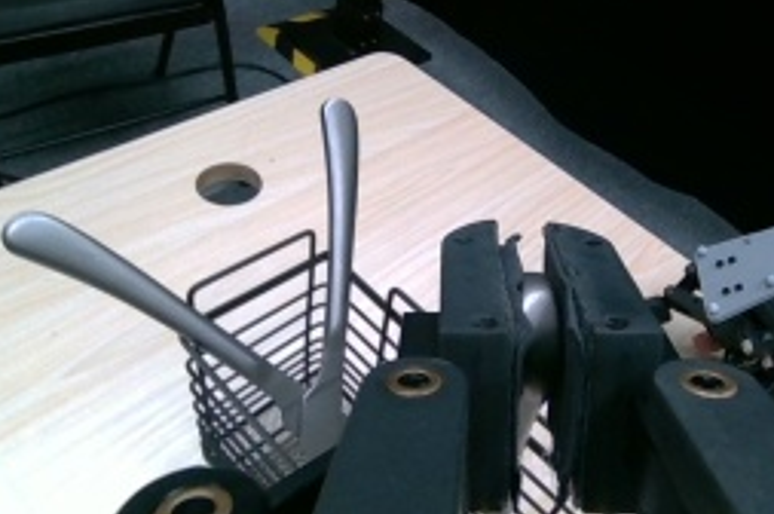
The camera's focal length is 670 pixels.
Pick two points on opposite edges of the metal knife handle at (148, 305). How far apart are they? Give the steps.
True size ≈ 13.3 cm
Edges: (13, 220), (302, 403)
Size in pixels = √((302 − 13)² + (403 − 220)²) = 342 px
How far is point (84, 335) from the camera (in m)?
0.405
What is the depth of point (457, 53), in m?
1.720
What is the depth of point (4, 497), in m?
0.336
